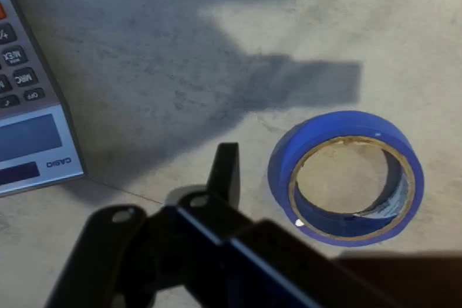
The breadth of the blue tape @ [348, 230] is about 9 cm.
